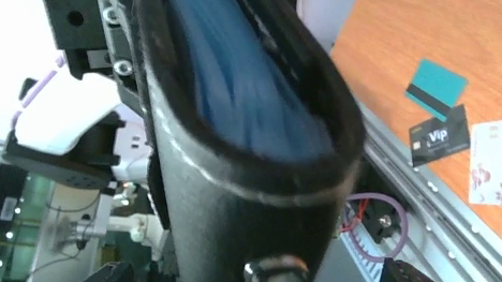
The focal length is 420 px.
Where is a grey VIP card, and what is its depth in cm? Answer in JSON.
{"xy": [436, 138], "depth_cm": 49.6}
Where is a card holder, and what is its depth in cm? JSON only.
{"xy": [254, 217], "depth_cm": 4.5}
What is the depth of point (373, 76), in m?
0.631
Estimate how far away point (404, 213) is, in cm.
51.0
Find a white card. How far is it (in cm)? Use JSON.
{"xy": [496, 141], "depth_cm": 42.4}
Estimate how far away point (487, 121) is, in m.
0.438
